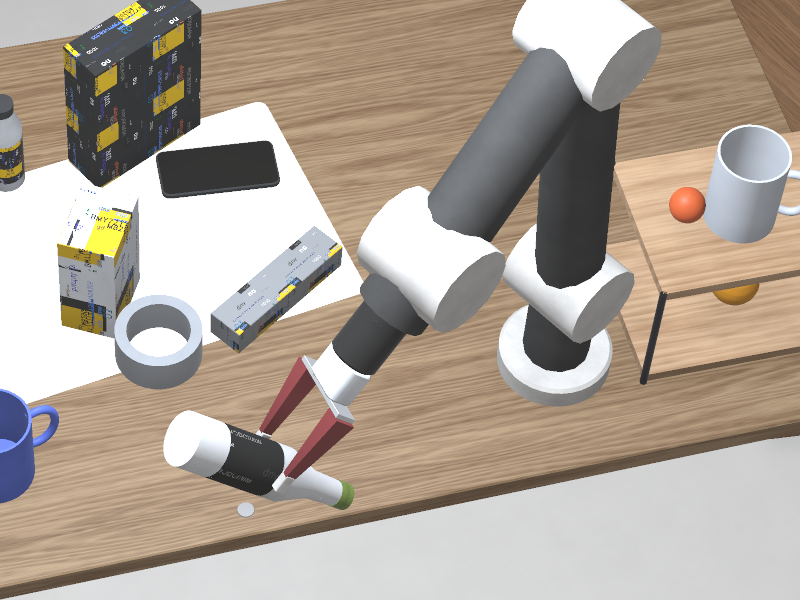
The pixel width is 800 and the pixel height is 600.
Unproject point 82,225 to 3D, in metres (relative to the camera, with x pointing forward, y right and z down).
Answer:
(3.309, -0.367, -0.086)

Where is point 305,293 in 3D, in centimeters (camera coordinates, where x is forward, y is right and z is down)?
(346.6, -11.4, -0.8)

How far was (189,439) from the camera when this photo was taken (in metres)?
2.933

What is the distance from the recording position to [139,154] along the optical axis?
3561mm

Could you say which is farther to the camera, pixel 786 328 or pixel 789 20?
pixel 789 20

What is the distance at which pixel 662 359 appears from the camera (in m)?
3.434

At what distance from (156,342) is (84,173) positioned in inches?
10.56

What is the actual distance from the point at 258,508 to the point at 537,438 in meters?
0.343

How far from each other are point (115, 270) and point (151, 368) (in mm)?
125

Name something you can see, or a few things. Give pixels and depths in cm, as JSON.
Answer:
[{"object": "ball", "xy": [687, 205], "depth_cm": 331.7}, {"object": "box", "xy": [132, 86], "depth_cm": 344.6}]

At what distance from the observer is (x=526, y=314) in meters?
3.433

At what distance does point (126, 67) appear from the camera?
3.409 meters

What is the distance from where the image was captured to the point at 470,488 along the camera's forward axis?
3.325 metres

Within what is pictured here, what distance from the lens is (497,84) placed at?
3.691m

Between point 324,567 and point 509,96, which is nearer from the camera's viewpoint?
point 509,96

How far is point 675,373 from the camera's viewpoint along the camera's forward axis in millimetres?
3433

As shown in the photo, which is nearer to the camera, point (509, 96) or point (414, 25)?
point (509, 96)

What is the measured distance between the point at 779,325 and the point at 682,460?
2.673ft
